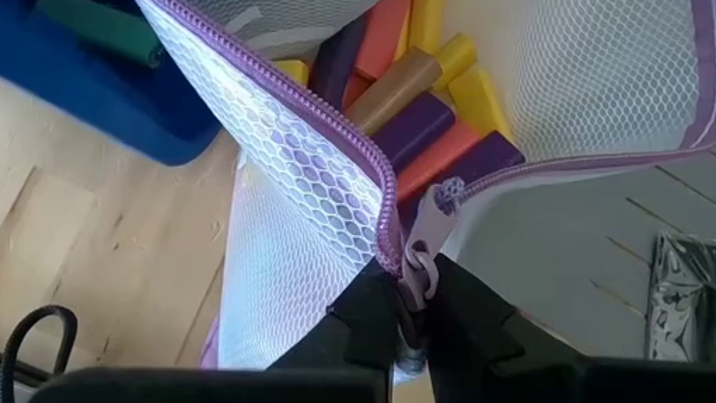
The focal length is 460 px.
Distance of the surface at (x=478, y=237) from the lens? Reply in plain English. Answer: About 306 mm.
hey which is further back, the surface at (x=618, y=185) or the surface at (x=39, y=262)
Reply in plain English. Answer: It's the surface at (x=618, y=185).
Report the point-to-point distance between the surface at (x=478, y=237) and the surface at (x=39, y=262). Reply in plain English. Answer: Estimated: 278 mm.
What is the depth value of the surface at (x=170, y=266)? Reply in plain English. Answer: Approximately 284 mm.
Please tell me the depth of the surface at (x=545, y=288) as seen from the camera. Reply in plain English. Answer: 307 mm from the camera.
